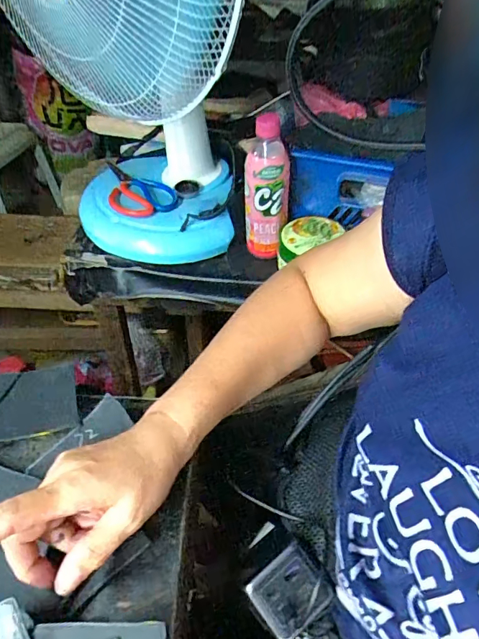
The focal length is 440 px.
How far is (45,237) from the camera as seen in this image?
1.01 metres

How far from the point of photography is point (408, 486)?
0.27 meters

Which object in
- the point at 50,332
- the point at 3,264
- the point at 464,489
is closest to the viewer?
the point at 464,489

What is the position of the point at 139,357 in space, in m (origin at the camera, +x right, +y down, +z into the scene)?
(-0.246, 0.093, 1.083)

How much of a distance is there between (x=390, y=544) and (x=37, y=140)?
6.459 ft

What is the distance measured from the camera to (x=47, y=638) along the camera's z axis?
9.79 inches

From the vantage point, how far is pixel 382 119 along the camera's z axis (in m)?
0.65

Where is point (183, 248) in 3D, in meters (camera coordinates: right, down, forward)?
(-0.083, -0.106, 0.656)

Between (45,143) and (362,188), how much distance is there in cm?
167.7

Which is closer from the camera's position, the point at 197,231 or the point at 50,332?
the point at 197,231

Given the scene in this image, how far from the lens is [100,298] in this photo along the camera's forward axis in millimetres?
700

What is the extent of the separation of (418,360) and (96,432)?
255 mm

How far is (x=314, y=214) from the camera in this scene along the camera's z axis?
65.8 cm

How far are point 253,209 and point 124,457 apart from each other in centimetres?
42.4

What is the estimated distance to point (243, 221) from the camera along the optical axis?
0.69 m

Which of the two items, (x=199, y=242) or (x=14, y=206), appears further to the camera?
(x=14, y=206)

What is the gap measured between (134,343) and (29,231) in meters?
0.36

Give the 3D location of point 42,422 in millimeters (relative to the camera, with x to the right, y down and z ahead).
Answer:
(-164, 85, 365)

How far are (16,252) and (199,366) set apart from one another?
2.542 feet

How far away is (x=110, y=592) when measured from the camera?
29.3 centimetres

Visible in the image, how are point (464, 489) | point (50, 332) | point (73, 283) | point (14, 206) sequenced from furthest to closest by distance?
point (14, 206) → point (50, 332) → point (73, 283) → point (464, 489)

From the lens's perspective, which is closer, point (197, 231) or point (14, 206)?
point (197, 231)

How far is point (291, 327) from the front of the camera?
15.40 inches
